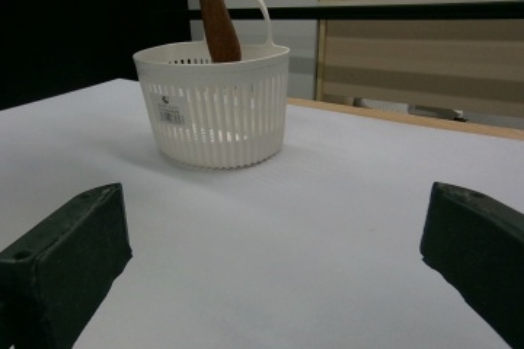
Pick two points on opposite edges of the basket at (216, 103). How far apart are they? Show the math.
Physical size ≈ 14.4 cm
Edge pixels: (152, 126), (287, 69)
Apparent size = √((287 - 152)² + (126 - 69)²) = 147 px
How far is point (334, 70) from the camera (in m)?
1.45
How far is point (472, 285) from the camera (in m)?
0.07
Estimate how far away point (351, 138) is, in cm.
36.2
